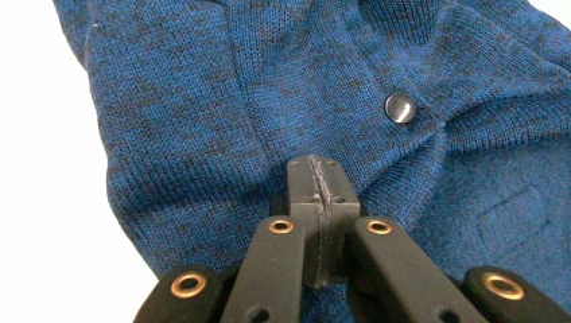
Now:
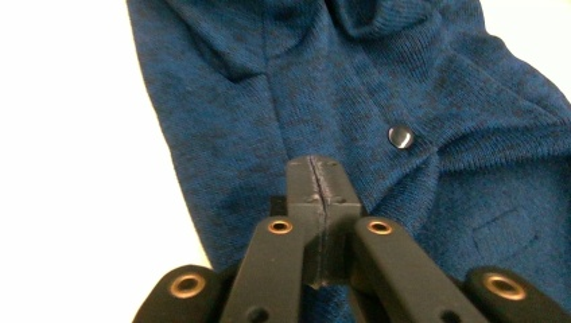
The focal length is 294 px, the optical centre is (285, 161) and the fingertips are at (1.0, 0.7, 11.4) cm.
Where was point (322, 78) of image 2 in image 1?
[303, 29]
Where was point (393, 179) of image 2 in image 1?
[388, 161]
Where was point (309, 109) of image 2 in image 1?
[280, 66]
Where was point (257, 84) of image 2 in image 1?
[210, 17]
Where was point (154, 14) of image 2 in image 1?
out of view
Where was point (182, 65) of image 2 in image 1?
out of view
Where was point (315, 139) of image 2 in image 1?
[287, 105]
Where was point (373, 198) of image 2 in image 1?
[360, 182]
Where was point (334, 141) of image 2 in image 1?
[312, 110]
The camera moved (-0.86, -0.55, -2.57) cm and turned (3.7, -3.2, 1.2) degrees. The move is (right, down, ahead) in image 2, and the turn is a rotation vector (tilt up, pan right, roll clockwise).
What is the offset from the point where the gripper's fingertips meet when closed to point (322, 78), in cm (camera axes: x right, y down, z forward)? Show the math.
In image 1: (303, 29)
Lens distortion: small
With the camera's turn undone = (303, 29) rotated by (-3.7, 3.2, -1.2) degrees = (316, 50)
Parallax in y = 50 - 78 = -28 px
Pixels from centre = 50 - 161 = -111 px
Depth = (focal length * move down - pixels from centre * move ahead) / parallax = (294 * (-0.55) - (-111) * (-2.57)) / (-28) = (-161.7 - 285.27) / (-28) = -446.97 / (-28) = 16.0 cm
Right of the camera = (x - centre x) * depth / focal length = (322 - 285) * 16.0 / 294 = 2.0 cm
Down from the camera = (y - centre y) * depth / focal length = (78 - 161) * 16.0 / 294 = -4.5 cm
Offset = (right, down, depth) - fingertips = (2.0, -4.5, 16.0) - (1.0, 0.7, 11.4) = (1.0, -5.2, 4.6) cm
Between the fingers? no
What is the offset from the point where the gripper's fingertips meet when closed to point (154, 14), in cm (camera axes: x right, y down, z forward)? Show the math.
In image 1: out of view, so can't triangulate
Estimated depth ~ 16.3 cm
Right of the camera ~ -7.4 cm
Down from the camera ~ -8.3 cm
Offset = (right, down, depth) - fingertips = (-7.4, -8.3, 16.3) - (1.0, 0.7, 11.4) = (-8.4, -9.0, 4.9) cm
Between the fingers? no
